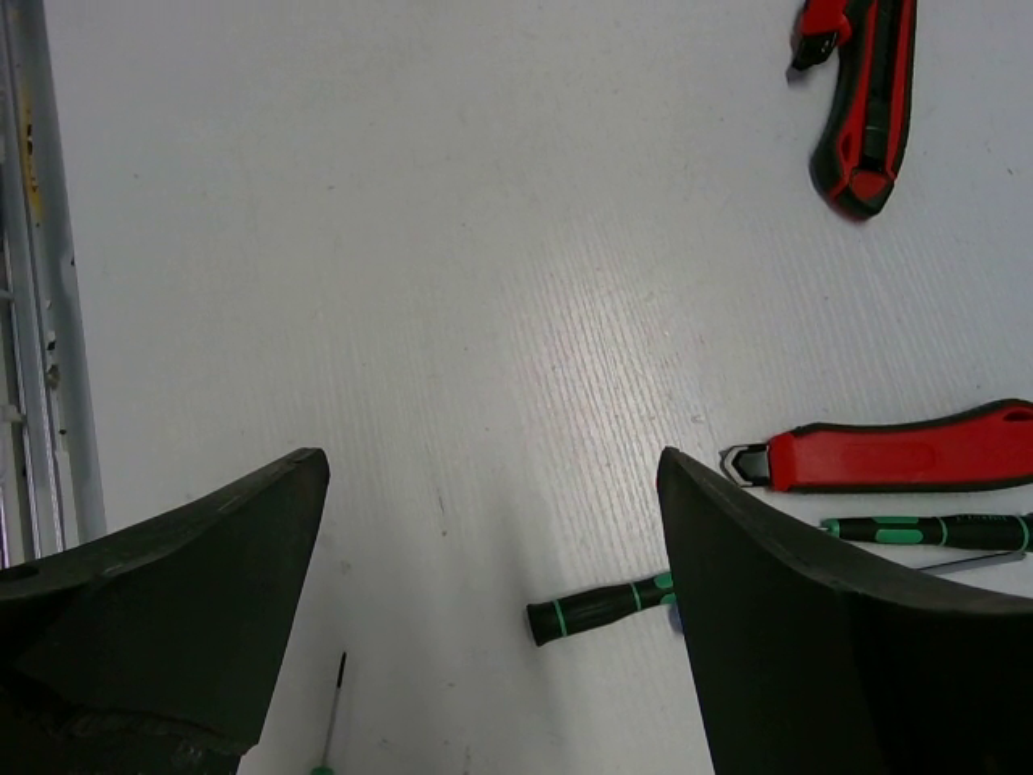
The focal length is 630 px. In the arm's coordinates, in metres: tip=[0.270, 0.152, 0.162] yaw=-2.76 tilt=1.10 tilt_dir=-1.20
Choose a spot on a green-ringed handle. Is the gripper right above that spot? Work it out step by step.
Green-ringed handle: pixel (598, 611)
Spot straight below the gripper: (494, 498)
Offset right in the image ~ 0.046 m
Offset up in the image ~ -0.049 m
Image right, in the arm's axes = (cos(yaw), sin(yaw)) = (cos(-2.76), sin(-2.76)) = (-0.928, -0.372)
Image up, in the arm's axes = (-sin(yaw), cos(yaw)) = (0.372, -0.928)
Move = offset right * image right + offset up * image up = 0.046 * (-0.928, -0.372) + (-0.049) * (0.372, -0.928) = (-0.061, 0.028) m
Goal = tip + move = (0.270, 0.152) + (-0.061, 0.028) = (0.209, 0.180) m
Length of the move = sqrt((-0.061)**2 + 0.028**2) = 0.067 m
Lined up (within 0.02 m)? 0.067 >= 0.02, so no
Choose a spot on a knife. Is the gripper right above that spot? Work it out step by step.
Knife: pixel (904, 454)
Spot straight below the gripper: (494, 498)
Offset right in the image ~ 0.185 m
Offset up in the image ~ 0.020 m
Image right, in the arm's axes = (cos(yaw), sin(yaw)) = (cos(-2.76), sin(-2.76)) = (-0.928, -0.372)
Image up, in the arm's axes = (-sin(yaw), cos(yaw)) = (0.372, -0.928)
Move = offset right * image right + offset up * image up = 0.185 * (-0.928, -0.372) + 0.020 * (0.372, -0.928) = (-0.164, -0.087) m
Goal = tip + move = (0.270, 0.152) + (-0.164, -0.087) = (0.106, 0.065) m
Length of the move = sqrt((-0.164)**2 + (-0.087)**2) = 0.186 m
Lined up (within 0.02 m)? 0.186 >= 0.02, so no
